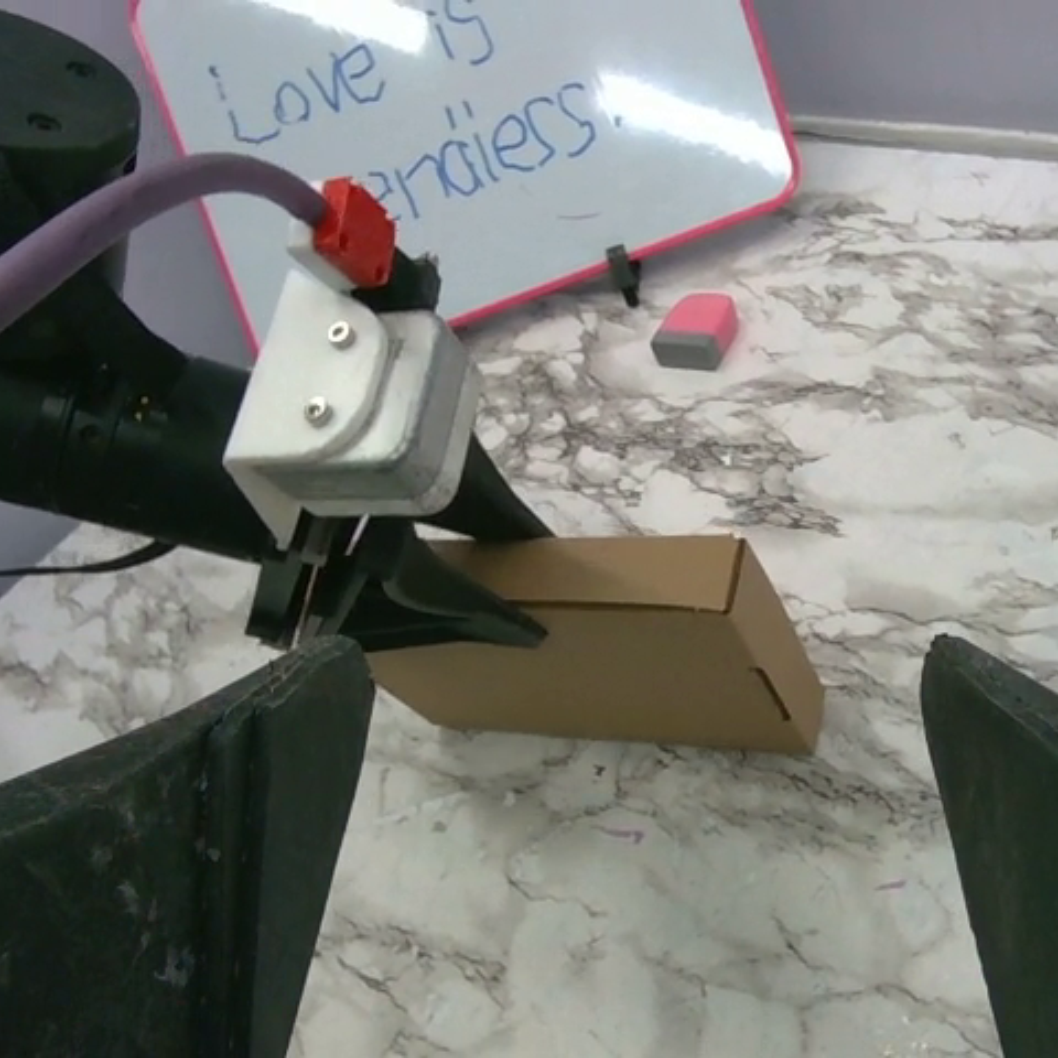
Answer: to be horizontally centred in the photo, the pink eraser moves left.
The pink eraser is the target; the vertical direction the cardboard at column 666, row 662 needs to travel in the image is up.
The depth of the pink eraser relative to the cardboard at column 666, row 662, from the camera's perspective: farther.
